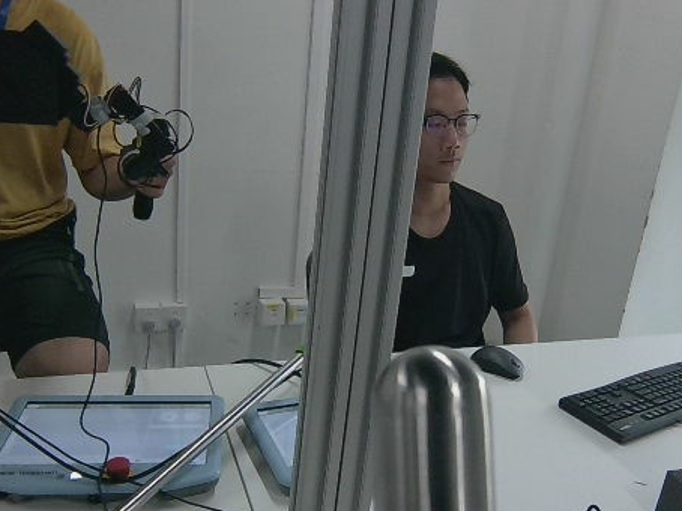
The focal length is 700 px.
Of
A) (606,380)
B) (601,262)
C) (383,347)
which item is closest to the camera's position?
(383,347)

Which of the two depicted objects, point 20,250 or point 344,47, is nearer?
point 344,47

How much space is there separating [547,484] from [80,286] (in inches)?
36.93

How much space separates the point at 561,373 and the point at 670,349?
1.168ft

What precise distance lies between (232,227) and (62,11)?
1083mm

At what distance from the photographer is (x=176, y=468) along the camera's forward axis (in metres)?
0.885

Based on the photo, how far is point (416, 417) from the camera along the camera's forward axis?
118 mm

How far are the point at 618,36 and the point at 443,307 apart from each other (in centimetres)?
130.8

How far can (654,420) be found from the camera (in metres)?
1.181

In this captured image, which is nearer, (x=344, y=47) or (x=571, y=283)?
(x=344, y=47)

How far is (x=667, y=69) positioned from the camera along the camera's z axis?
2.111m

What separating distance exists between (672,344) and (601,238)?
2.810ft

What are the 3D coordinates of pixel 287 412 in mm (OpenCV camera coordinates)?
(-83, 244, 1083)

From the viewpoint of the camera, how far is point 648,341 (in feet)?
5.181

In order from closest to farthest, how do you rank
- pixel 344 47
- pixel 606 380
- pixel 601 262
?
1. pixel 344 47
2. pixel 606 380
3. pixel 601 262

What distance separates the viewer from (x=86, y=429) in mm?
996

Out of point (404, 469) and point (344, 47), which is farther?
point (344, 47)

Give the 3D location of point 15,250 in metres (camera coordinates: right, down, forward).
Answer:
(-0.647, -0.009, 1.444)

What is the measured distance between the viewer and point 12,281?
1377mm

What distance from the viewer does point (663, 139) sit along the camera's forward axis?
2137mm

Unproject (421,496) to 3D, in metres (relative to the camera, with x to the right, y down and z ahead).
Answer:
(0.013, 0.040, 0.115)

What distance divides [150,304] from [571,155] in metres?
1.572

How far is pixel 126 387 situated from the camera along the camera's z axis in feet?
3.771
